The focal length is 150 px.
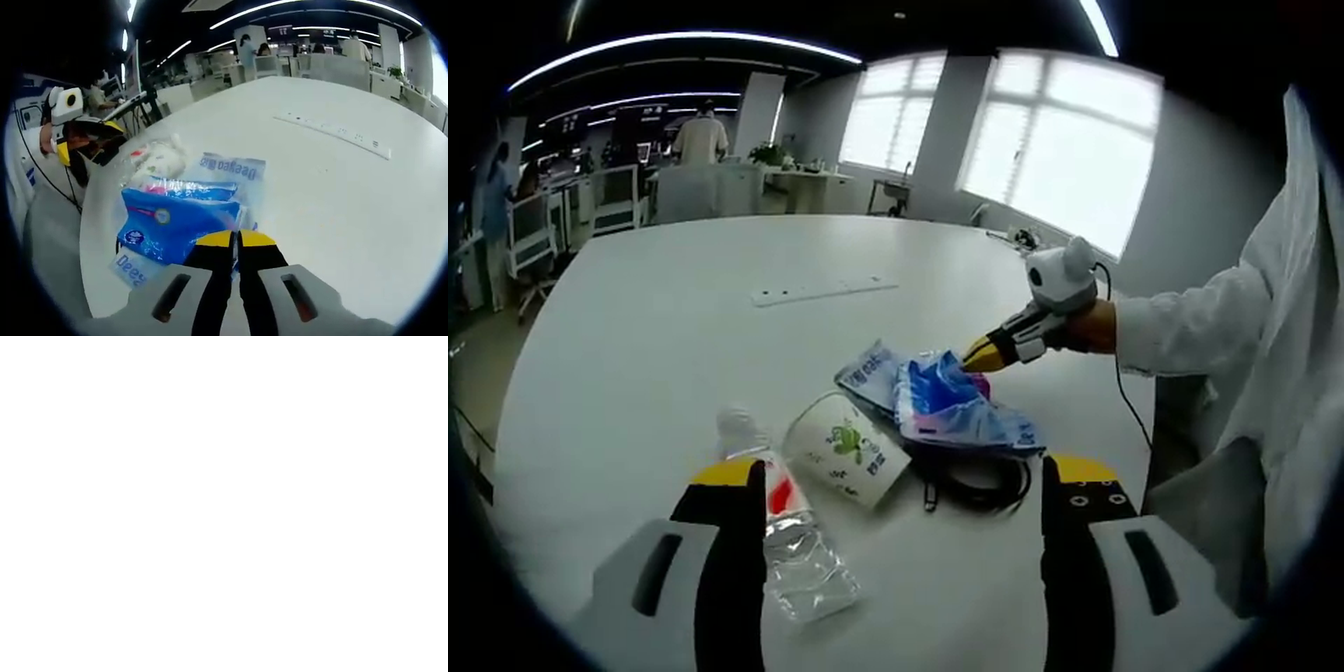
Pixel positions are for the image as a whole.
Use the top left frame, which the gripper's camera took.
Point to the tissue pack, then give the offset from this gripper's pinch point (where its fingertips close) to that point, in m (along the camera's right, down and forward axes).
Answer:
(179, 217), offset (-0.062, -0.004, 0.001)

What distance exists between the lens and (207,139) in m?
0.341

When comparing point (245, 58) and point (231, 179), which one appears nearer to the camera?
point (231, 179)

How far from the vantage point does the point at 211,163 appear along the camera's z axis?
0.222 m

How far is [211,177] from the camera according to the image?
0.208 metres

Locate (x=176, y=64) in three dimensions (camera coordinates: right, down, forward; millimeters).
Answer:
(-2029, -3562, 4214)

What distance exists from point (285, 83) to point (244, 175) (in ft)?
2.243

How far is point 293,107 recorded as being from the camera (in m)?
0.388

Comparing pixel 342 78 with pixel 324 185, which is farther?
pixel 342 78

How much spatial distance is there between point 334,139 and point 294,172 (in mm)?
131

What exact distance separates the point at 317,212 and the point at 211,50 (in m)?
5.914

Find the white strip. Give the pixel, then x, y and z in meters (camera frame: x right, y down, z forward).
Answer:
(333, 130), at (0.218, -0.073, 0.263)

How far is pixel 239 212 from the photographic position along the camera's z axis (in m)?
0.127

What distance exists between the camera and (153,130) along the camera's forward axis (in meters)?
0.509

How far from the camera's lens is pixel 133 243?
0.368 ft

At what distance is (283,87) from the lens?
58.2 centimetres

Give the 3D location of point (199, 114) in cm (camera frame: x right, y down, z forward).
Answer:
(-11.5, -17.4, 50.1)

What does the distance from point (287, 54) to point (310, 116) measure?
3270 mm

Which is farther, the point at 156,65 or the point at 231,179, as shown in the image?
the point at 156,65
